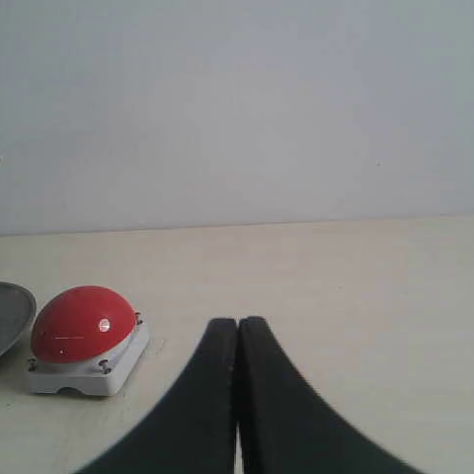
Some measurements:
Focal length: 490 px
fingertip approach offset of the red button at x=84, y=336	249 mm
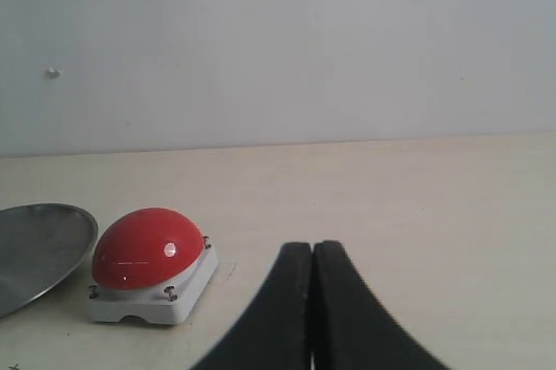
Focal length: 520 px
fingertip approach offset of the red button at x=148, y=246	257 mm
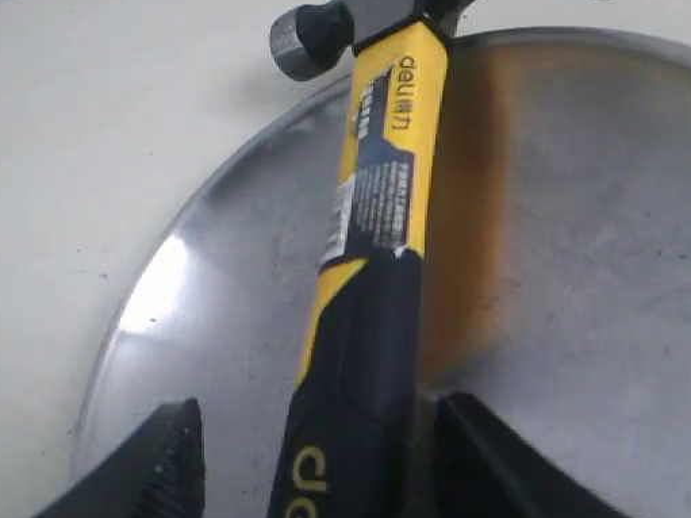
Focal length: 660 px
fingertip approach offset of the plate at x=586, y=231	47 mm
